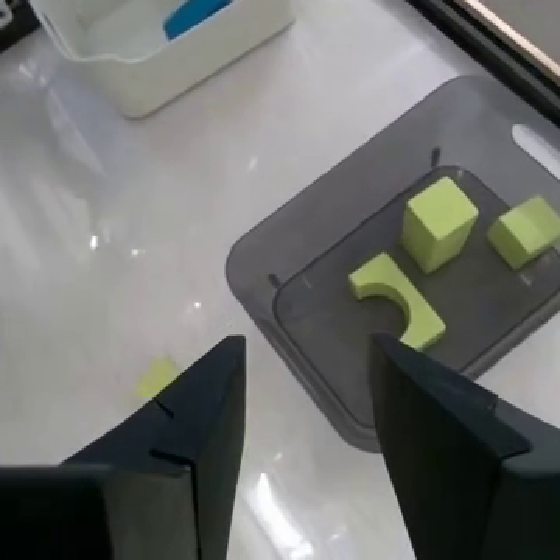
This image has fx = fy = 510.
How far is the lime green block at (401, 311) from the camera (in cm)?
30.5
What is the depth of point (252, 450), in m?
0.327
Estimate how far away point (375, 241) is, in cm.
35.2
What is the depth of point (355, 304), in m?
0.341
